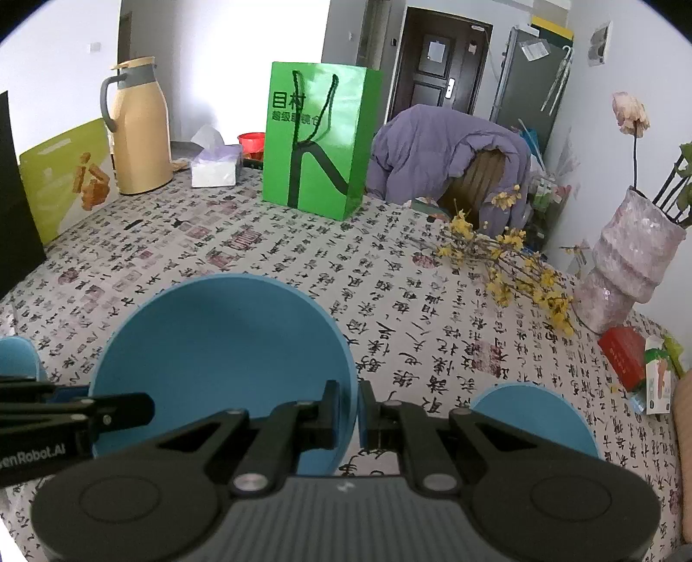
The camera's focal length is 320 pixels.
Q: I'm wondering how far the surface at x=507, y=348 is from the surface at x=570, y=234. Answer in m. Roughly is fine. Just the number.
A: 1.6
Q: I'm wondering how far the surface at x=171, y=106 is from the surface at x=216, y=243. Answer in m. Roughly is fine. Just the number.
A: 3.9
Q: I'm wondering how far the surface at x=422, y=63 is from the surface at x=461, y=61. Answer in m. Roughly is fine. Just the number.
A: 0.6
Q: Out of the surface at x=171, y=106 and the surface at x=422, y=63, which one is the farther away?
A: surface at x=422, y=63
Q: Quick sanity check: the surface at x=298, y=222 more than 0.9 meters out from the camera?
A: no
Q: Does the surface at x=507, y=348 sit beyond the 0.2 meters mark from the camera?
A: yes
